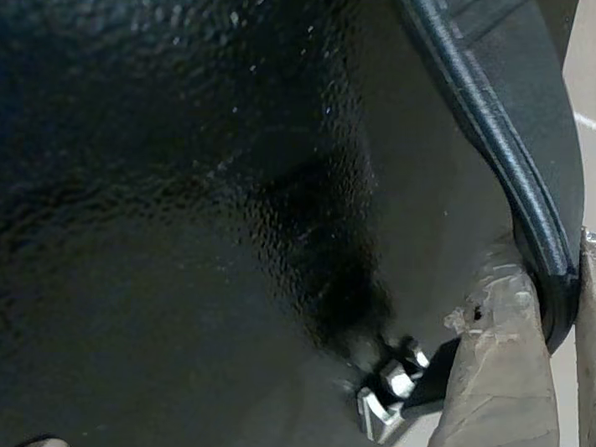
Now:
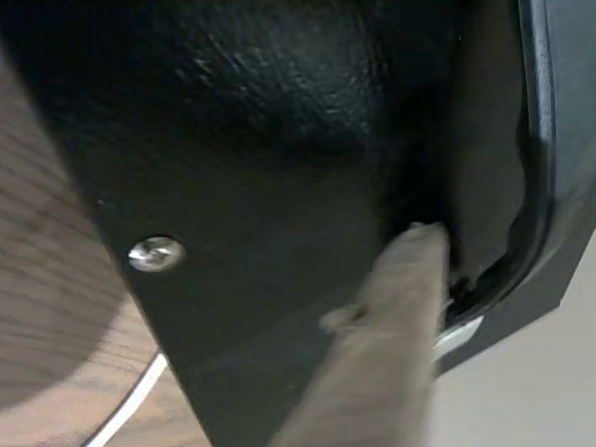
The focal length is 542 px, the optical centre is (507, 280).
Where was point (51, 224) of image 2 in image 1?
out of view
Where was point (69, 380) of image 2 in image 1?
out of view
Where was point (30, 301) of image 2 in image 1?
out of view
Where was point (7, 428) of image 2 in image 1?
out of view
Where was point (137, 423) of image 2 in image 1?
out of view
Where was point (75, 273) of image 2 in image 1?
out of view
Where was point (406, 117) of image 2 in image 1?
moved
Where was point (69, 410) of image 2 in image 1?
out of view
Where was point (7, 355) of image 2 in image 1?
out of view
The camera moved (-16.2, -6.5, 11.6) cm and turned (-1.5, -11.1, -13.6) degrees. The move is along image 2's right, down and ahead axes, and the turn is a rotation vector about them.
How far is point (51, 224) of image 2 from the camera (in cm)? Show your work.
Match in image 1: out of view, so can't triangulate
Estimated depth ≈ 24.8 cm
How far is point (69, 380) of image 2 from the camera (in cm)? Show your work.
Match in image 1: out of view, so can't triangulate
Estimated depth ≈ 31.7 cm
